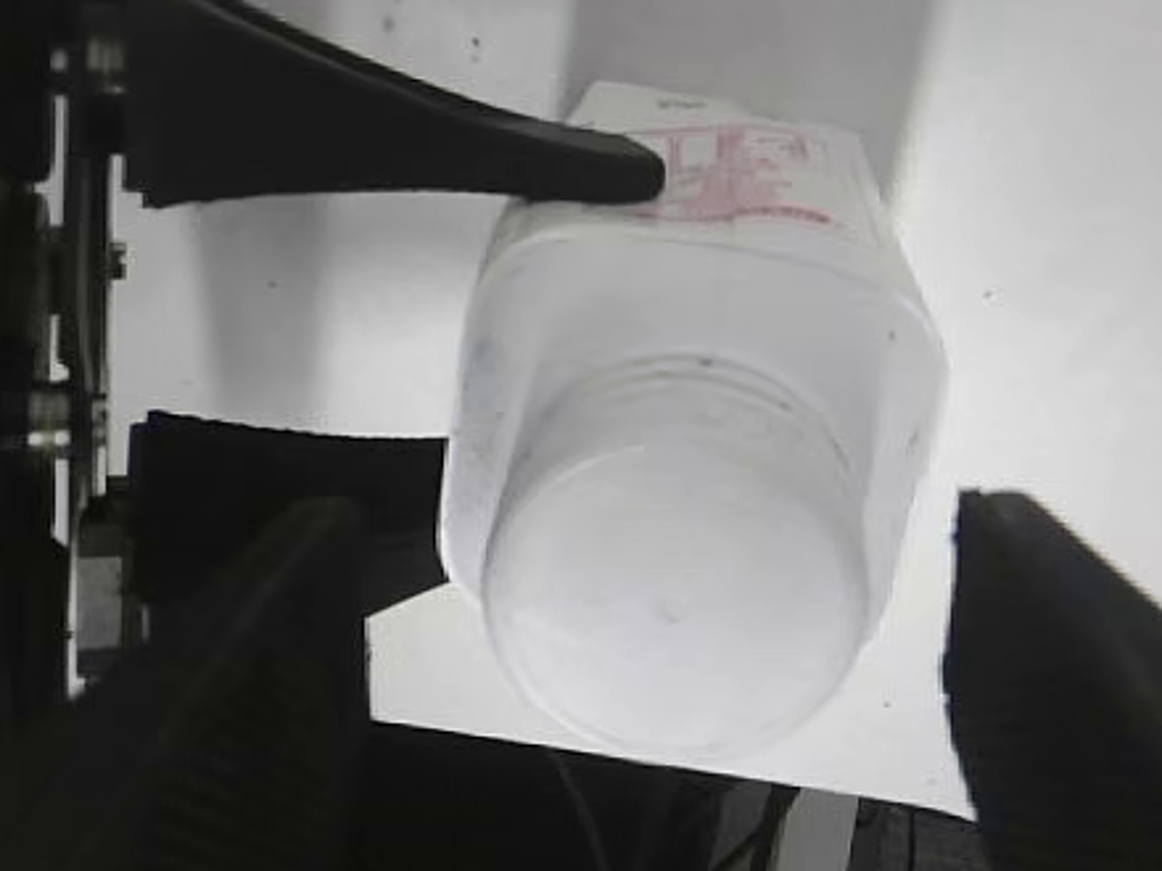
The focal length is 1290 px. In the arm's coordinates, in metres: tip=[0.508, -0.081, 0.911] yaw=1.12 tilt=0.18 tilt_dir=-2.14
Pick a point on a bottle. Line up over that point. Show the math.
Bottle: at (703, 368)
Where the gripper would land: (674, 537)
Error right in the picture ≈ 0.001 m
Error up in the picture ≈ 0.010 m
Picture right, in the arm's axes = (cos(yaw), sin(yaw)) = (cos(1.12), sin(1.12)) = (0.436, 0.900)
Picture up, in the arm's axes = (-sin(yaw), cos(yaw)) = (-0.900, 0.436)
Move = error right × picture right + error up × picture up = 0.001 × (0.436, 0.900) + 0.010 × (-0.900, 0.436) = (-0.009, 0.005) m
Goal = tip + move = (0.508, -0.081) + (-0.009, 0.005) = (0.499, -0.076) m
Length of the move = √((-0.009)² + 0.005²) = 0.010 m
Lined up already (within 0.02 m)? 0.010 < 0.02, so yes
